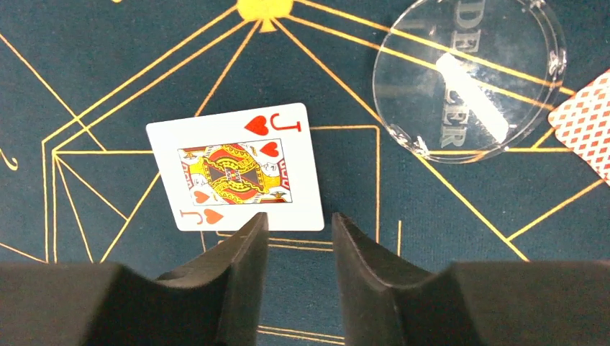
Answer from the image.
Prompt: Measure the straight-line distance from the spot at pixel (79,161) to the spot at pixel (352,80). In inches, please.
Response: 6.5 inches

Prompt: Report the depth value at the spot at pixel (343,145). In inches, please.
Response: 5.4 inches

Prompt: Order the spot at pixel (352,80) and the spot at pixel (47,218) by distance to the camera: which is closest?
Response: the spot at pixel (352,80)

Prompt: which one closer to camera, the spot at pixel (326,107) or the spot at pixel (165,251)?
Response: the spot at pixel (326,107)

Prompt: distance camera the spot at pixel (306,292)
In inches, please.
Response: 6.8 inches

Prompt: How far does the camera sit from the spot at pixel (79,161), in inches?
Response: 7.2 inches

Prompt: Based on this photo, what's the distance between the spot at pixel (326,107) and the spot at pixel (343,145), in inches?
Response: 0.7 inches

